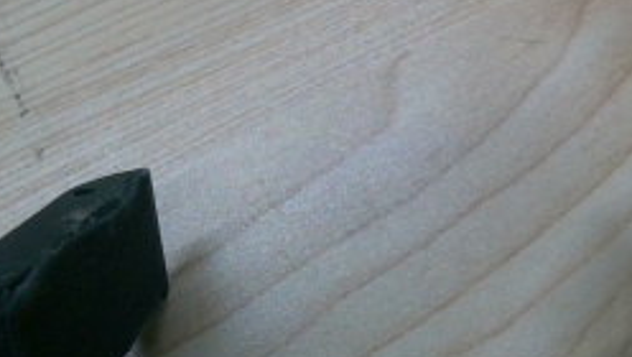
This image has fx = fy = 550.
- What distance is the surface at [467, 197] from the camera at (centimetres)?
- around 10.0 cm
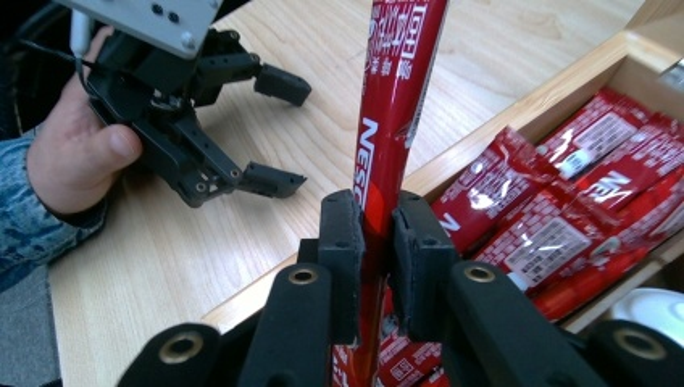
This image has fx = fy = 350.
- What distance is the surface at [115, 160] from the camera at (centimetres)?
- around 19.1 cm
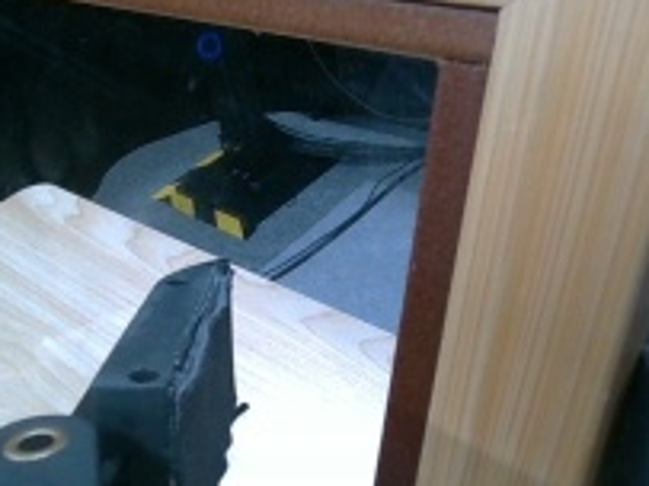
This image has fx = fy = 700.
- What distance is the surface at [577, 407] from the camera at (centimetres)?
- around 7.0 cm
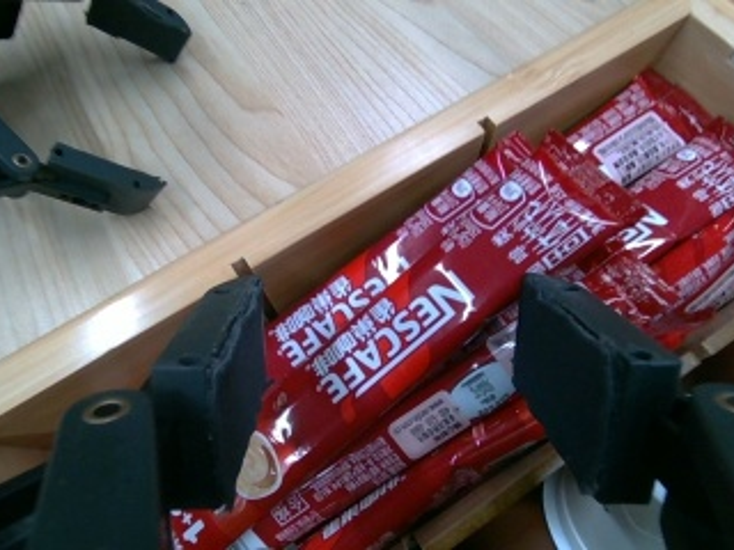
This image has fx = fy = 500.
- What distance is the surface at [115, 111] from the camera at (centimetres)?
- around 22.5 cm
